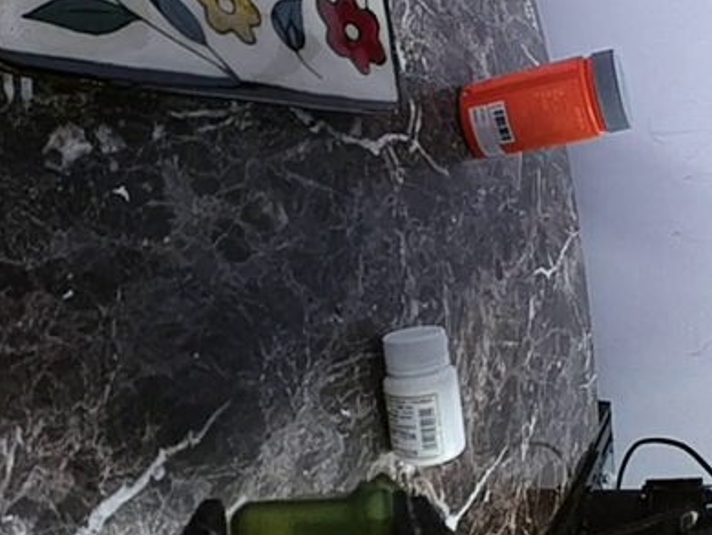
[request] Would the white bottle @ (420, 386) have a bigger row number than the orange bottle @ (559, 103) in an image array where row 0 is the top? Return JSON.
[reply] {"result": "yes"}
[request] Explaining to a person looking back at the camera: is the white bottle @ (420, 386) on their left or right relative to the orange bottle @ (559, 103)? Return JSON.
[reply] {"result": "right"}
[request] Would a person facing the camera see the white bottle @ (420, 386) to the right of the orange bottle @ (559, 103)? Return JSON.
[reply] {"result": "yes"}
